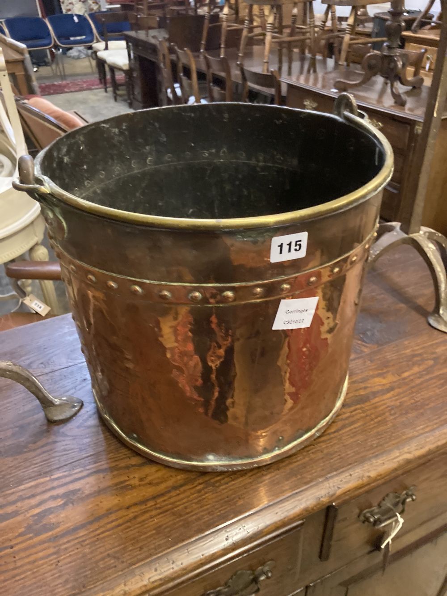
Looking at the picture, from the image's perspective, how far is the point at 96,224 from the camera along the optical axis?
0.46 metres

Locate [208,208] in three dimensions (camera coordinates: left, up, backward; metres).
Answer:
(0.03, 0.17, -0.92)

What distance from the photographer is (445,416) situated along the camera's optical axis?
74 cm

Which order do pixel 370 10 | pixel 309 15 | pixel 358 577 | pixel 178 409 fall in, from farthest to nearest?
1. pixel 370 10
2. pixel 309 15
3. pixel 358 577
4. pixel 178 409

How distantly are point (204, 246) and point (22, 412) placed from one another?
49 centimetres

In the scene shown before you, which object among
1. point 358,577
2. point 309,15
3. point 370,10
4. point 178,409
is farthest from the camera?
point 370,10

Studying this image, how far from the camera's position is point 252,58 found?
3.58m

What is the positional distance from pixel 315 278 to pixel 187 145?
436mm

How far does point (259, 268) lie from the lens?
0.47m

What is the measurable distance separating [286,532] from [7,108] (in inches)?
59.9

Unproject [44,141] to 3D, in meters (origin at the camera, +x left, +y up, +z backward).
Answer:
(0.64, 0.56, -1.75)

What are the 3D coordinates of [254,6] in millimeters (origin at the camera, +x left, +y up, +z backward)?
(-366, 3481, -5836)

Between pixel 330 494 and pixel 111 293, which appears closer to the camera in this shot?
pixel 111 293

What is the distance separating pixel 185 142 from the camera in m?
0.83

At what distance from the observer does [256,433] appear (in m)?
0.61

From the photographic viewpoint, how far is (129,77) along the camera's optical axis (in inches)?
200

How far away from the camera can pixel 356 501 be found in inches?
27.6

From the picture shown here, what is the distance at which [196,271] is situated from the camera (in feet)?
1.53

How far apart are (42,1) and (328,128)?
883cm

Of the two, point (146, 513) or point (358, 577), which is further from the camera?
point (358, 577)

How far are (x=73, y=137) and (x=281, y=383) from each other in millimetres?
443

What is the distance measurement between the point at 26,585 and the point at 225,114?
0.72m

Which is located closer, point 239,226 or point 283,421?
point 239,226
